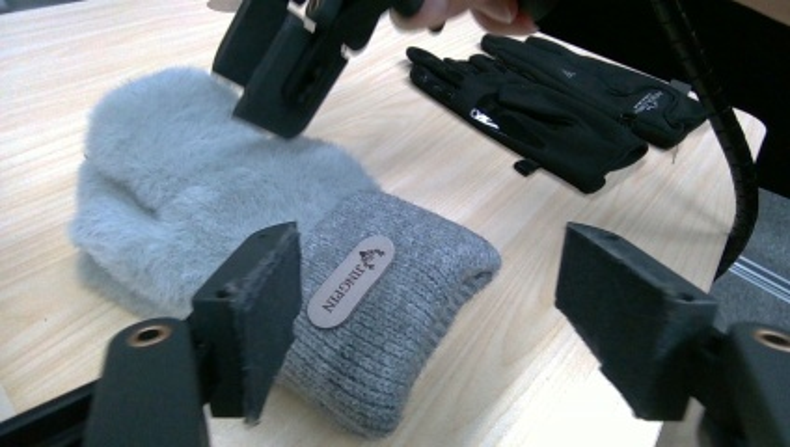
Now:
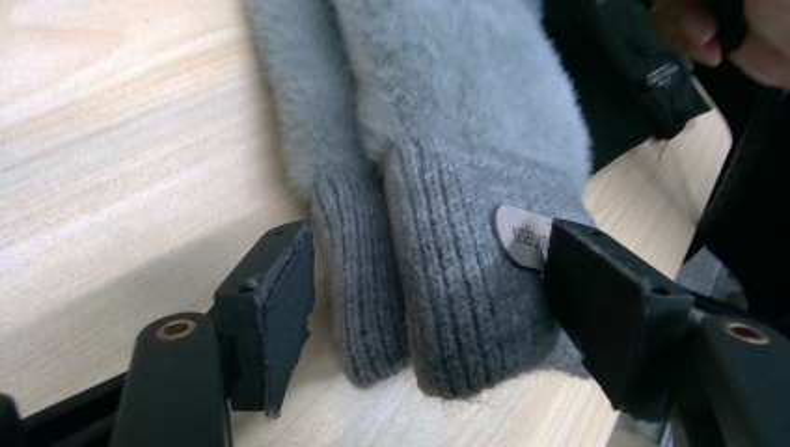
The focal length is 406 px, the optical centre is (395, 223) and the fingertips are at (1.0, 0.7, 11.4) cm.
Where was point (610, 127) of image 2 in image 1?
[600, 150]
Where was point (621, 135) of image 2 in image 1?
[613, 152]
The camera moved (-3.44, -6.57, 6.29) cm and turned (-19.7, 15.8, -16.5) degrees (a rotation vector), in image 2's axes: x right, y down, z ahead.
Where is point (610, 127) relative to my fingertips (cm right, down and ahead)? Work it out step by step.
In image 1: (600, 150)
Lens distortion: small
With the camera's turn undone = (600, 150) rotated by (19.7, -15.8, 16.5) degrees = (519, 57)
Disparity in x = 519 - 610 = -91 px
Pixels from centre = 519 - 395 = 124 px
Depth = (focal length * move right - pixels from centre * move ahead) / disparity = (406 * (-3.44) - 124 * 6.29) / (-91) = (-1396.64 - 779.96) / (-91) = -2176.6 / (-91) = 23.9 cm
Right of the camera = (x - centre x) * depth / focal length = (610 - 395) * 23.9 / 406 = 12.7 cm
Down from the camera = (y - centre y) * depth / focal length = (127 - 223) * 23.9 / 406 = -5.7 cm
Offset = (right, down, depth) - fingertips = (12.7, -5.7, 23.9) - (1.0, 0.7, 11.4) = (11.7, -6.4, 12.5) cm
Between the fingers? no
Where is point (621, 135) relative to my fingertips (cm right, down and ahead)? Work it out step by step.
In image 1: (613, 152)
Lens distortion: small
With the camera's turn undone = (613, 152) rotated by (19.7, -15.8, 16.5) degrees = (529, 63)
Disparity in x = 529 - 621 = -92 px
Pixels from centre = 529 - 395 = 134 px
Depth = (focal length * move right - pixels from centre * move ahead) / disparity = (406 * (-3.44) - 134 * 6.29) / (-92) = (-1396.64 - 842.86) / (-92) = -2239.5 / (-92) = 24.3 cm
Right of the camera = (x - centre x) * depth / focal length = (621 - 395) * 24.3 / 406 = 13.5 cm
Down from the camera = (y - centre y) * depth / focal length = (135 - 223) * 24.3 / 406 = -5.3 cm
Offset = (right, down, depth) - fingertips = (13.5, -5.3, 24.3) - (1.0, 0.7, 11.4) = (12.5, -6.0, 12.9) cm
Between the fingers? no
